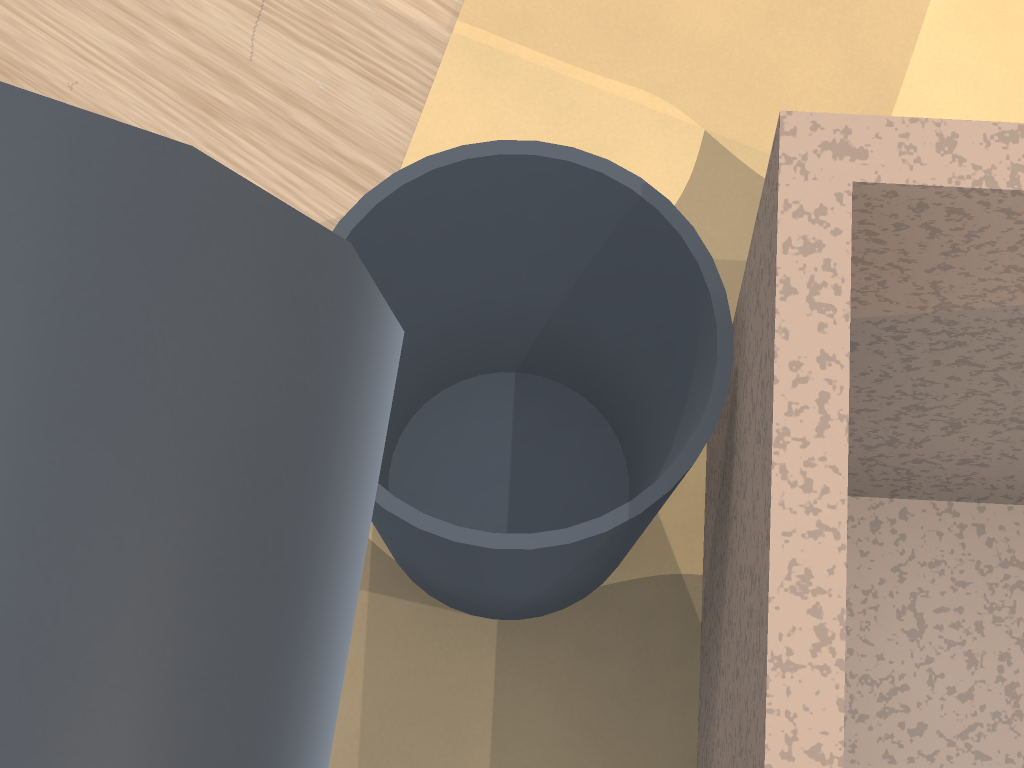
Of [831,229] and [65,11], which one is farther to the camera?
[65,11]

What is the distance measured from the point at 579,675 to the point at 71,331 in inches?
15.90

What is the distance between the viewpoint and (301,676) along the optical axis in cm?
29.9

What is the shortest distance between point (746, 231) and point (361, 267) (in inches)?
15.98

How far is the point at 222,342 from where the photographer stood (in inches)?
11.40

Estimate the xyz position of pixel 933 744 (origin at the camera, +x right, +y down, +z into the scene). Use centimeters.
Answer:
(8.8, 7.5, 66.7)

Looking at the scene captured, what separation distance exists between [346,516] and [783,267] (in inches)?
8.79

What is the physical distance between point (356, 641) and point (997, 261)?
0.18m

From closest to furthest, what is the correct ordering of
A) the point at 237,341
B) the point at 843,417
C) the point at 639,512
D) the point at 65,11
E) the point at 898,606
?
the point at 237,341 < the point at 843,417 < the point at 639,512 < the point at 898,606 < the point at 65,11

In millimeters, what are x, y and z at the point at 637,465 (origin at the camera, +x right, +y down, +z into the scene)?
(26, 17, 675)

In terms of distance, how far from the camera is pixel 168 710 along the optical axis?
0.917 feet

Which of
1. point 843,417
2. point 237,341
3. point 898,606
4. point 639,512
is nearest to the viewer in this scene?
point 237,341

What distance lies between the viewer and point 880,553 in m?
0.68

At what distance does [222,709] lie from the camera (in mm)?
285

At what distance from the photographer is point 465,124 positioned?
0.72 m

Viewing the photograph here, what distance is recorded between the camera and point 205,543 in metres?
0.28

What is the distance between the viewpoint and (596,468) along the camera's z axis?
26.98 inches

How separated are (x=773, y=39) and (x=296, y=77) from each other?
0.355 feet

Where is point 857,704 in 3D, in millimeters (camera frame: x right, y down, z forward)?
(72, 67, 670)

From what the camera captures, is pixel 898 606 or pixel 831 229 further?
pixel 898 606

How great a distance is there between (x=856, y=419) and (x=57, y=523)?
1.247 feet

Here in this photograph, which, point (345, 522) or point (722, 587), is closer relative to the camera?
point (345, 522)

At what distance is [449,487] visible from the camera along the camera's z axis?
0.68 m
